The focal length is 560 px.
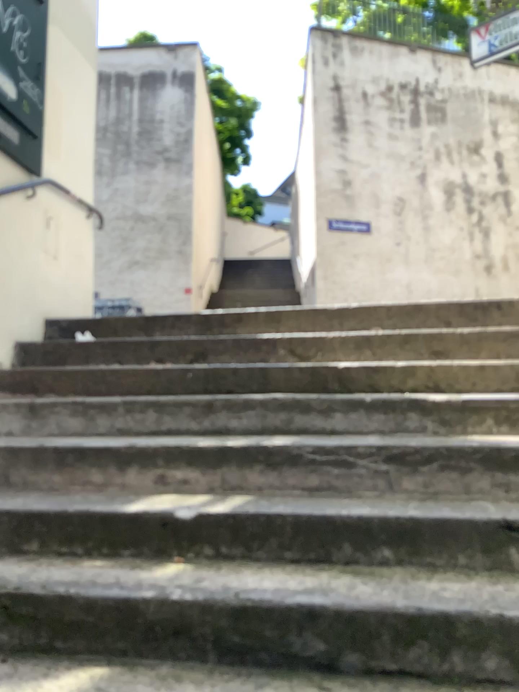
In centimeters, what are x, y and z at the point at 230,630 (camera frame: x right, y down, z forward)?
(-8, 71, 139)

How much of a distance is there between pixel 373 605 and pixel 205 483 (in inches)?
31.4

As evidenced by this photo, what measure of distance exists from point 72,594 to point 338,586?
689 mm

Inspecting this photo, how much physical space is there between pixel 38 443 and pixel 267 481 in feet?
3.08

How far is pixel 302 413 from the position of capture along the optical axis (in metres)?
2.32

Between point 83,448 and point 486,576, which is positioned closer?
point 486,576

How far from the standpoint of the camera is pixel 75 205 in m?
3.95

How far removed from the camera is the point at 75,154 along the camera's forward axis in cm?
396

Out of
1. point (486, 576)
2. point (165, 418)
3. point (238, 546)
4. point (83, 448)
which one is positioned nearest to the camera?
point (486, 576)

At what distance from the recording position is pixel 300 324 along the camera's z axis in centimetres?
303

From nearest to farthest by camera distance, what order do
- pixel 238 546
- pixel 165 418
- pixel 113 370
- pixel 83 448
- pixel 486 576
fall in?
pixel 486 576 < pixel 238 546 < pixel 83 448 < pixel 165 418 < pixel 113 370

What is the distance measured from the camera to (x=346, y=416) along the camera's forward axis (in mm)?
2271

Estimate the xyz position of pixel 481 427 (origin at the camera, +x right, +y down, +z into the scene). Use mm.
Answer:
(821, 309, 2102)

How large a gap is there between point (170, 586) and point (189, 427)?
86 cm

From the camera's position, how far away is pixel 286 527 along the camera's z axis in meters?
1.70

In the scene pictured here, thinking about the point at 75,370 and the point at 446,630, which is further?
the point at 75,370

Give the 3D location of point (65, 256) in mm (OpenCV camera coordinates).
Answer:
(-1318, -588, 3805)

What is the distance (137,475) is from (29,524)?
0.39 metres

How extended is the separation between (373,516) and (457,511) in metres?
0.26

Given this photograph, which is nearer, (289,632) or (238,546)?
(289,632)

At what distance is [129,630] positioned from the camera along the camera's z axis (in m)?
1.44

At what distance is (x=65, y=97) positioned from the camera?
12.7 feet

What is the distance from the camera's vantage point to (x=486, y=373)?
2471mm
